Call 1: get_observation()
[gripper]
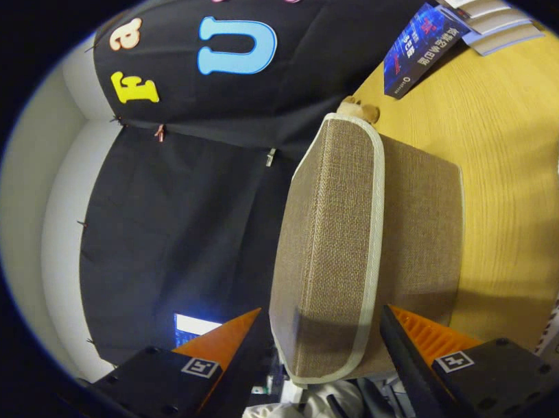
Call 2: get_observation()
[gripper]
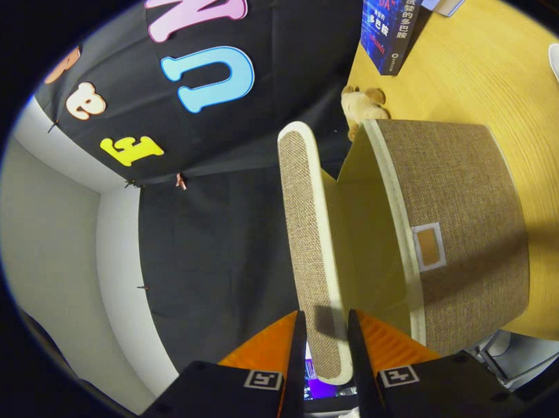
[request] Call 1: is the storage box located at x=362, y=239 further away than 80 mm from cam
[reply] yep
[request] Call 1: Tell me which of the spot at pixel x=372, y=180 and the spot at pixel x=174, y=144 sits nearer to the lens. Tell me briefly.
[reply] the spot at pixel x=372, y=180
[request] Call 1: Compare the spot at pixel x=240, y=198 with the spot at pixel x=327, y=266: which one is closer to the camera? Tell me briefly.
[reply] It looks like the spot at pixel x=327, y=266 is nearer.
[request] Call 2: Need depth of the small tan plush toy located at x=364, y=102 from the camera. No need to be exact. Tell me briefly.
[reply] 478 mm, roughly.
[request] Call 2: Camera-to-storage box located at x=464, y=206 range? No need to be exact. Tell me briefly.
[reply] I'd estimate 146 mm.
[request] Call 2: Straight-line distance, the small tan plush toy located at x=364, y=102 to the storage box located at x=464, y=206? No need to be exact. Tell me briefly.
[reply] Just about 454 mm.
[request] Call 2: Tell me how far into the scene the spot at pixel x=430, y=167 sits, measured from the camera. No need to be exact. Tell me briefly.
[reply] The camera is 157 mm from the spot at pixel x=430, y=167.
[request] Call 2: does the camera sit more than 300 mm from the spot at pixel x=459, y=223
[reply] nope
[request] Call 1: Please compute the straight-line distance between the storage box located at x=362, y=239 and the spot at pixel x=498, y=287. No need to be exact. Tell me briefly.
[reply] It's about 154 mm.
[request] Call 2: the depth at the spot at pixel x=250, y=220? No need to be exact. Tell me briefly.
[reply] About 1149 mm from the camera.
